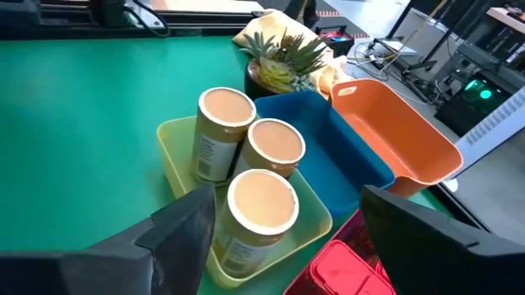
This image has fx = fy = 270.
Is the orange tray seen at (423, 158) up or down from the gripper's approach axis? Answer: Go down.
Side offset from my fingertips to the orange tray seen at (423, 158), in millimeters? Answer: 253 millimeters right, roughly.
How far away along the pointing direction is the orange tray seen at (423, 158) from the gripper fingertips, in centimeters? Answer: 31.5 centimeters along the approach axis.
